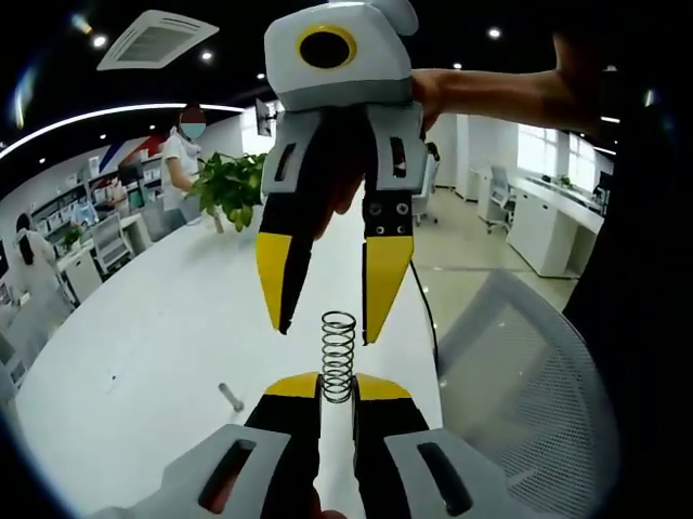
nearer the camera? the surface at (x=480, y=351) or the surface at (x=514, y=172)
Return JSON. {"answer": "surface at (x=480, y=351)"}
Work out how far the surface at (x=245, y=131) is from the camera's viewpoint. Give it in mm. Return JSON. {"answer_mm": 4792}
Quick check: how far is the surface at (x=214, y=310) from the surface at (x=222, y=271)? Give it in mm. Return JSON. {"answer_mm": 182}
